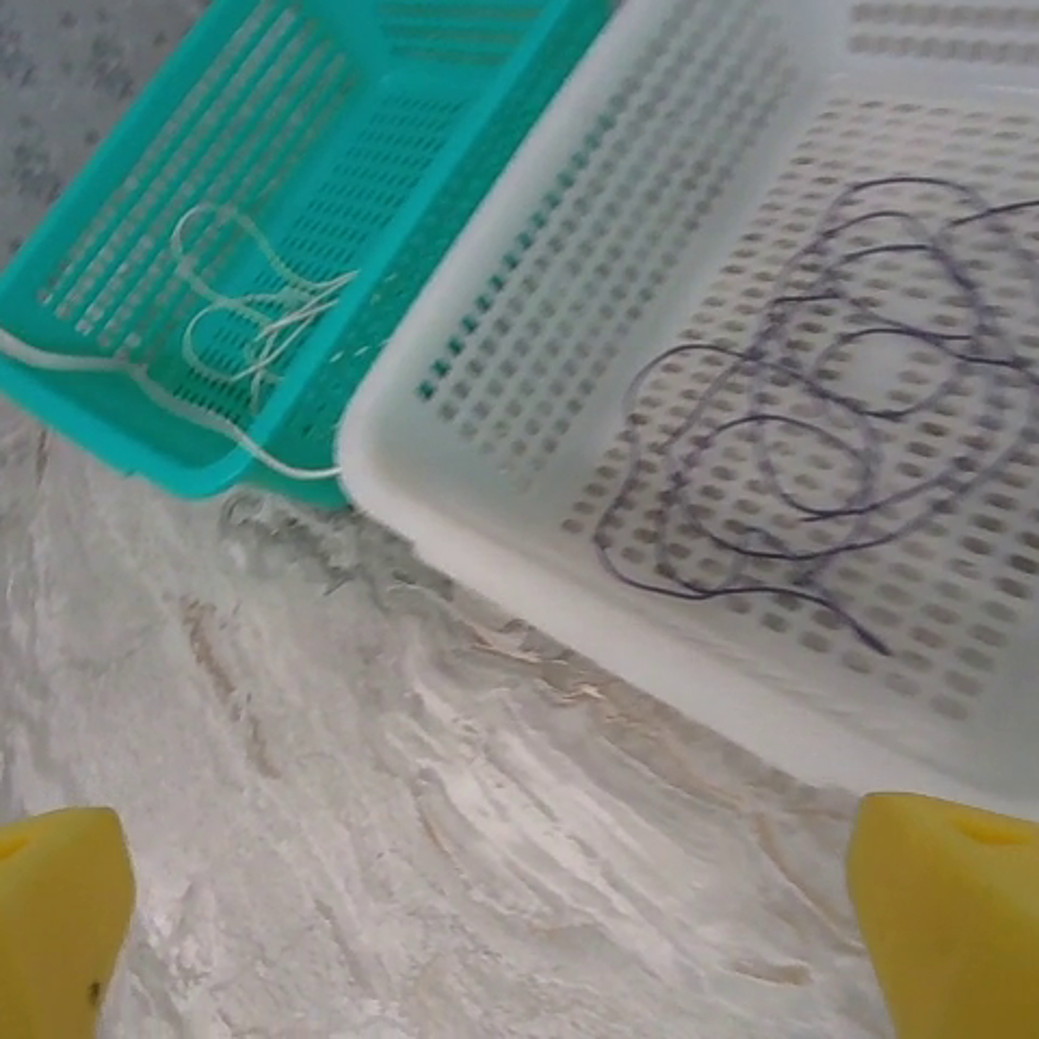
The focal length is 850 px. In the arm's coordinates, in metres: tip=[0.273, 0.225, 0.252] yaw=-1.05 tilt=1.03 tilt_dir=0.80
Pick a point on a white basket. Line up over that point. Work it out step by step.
White basket: at (715, 120)
Going straight down, the gripper lands at: (779, 946)
Error right in the picture ~ 0.041 m, after correcting for the viewing angle (in raw pixels, the point is left of the landing spot)
Error up in the picture ~ 0.326 m
Picture right, in the arm's axes = (cos(yaw), sin(yaw)) = (cos(-1.05), sin(-1.05)) = (0.498, -0.867)
Picture up, in the arm's axes = (-sin(yaw), cos(yaw)) = (0.867, 0.498)
Move = error right * picture right + error up * picture up = 0.041 * (0.498, -0.867) + 0.326 * (0.867, 0.498) = (0.303, 0.127) m
New position = tip + move = (0.273, 0.225) + (0.303, 0.127) = (0.576, 0.352) m
Length of the move = sqrt(0.303**2 + 0.127**2) = 0.329 m
Lined up to begin with (within 0.02 m)? 0.329 >= 0.02, so no
